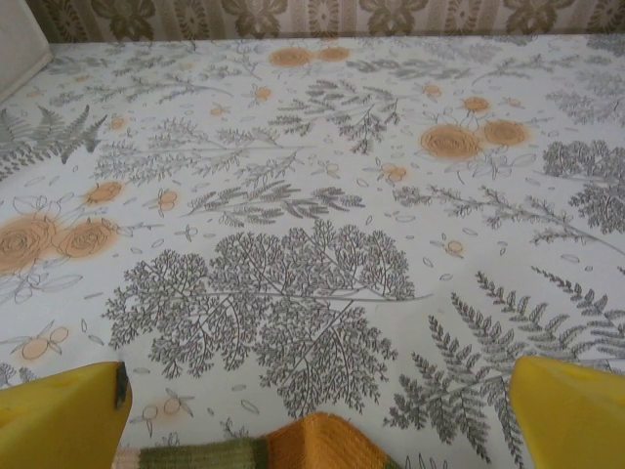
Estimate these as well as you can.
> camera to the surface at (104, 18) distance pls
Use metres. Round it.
about 0.41 m
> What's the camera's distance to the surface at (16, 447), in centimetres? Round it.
about 6 cm
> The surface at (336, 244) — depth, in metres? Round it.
about 0.21 m
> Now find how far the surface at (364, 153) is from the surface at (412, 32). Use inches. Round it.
about 9 in
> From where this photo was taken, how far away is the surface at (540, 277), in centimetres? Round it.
about 19 cm
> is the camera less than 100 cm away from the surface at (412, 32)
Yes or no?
yes
